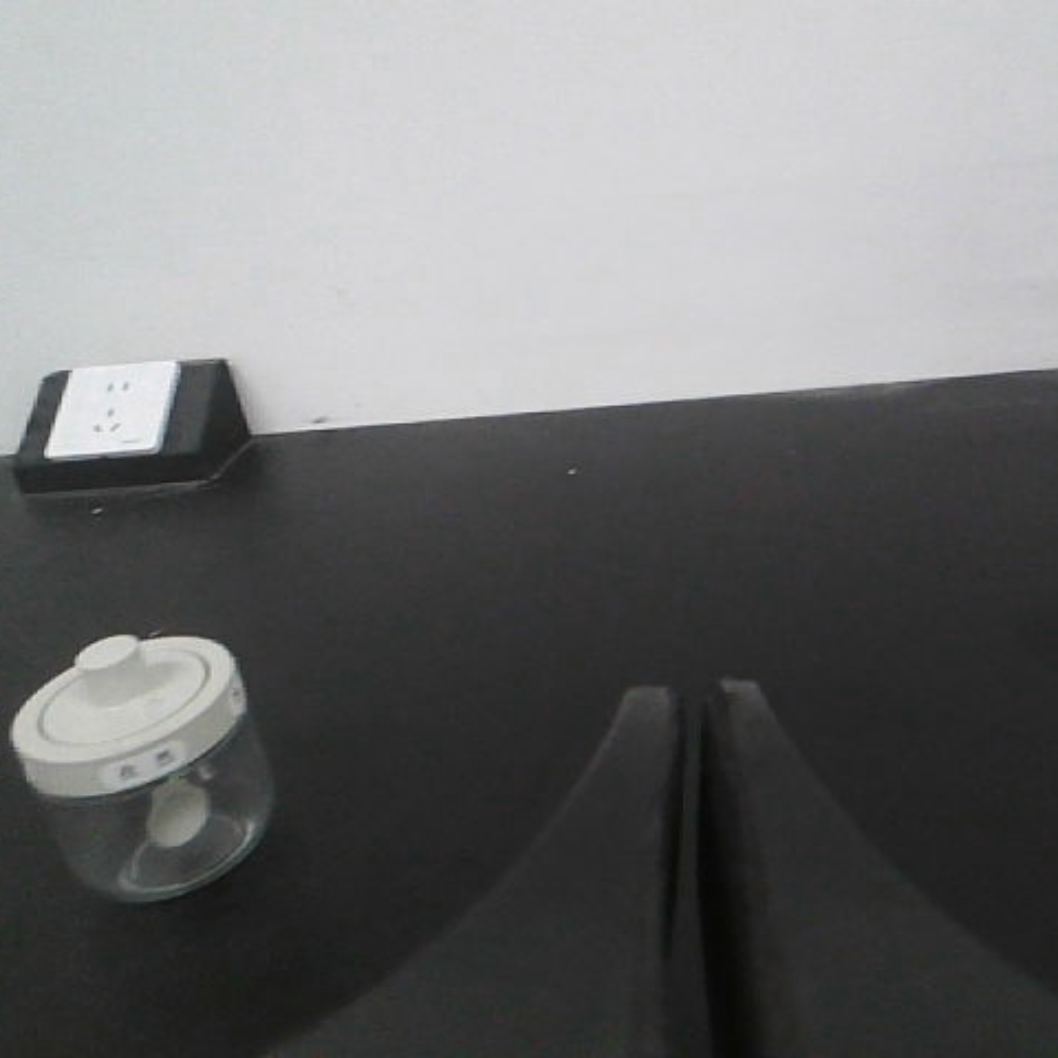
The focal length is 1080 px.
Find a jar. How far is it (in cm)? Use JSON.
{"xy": [139, 750], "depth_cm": 39.3}
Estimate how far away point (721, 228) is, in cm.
83.3
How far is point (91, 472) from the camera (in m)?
0.820
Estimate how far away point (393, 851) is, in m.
0.444
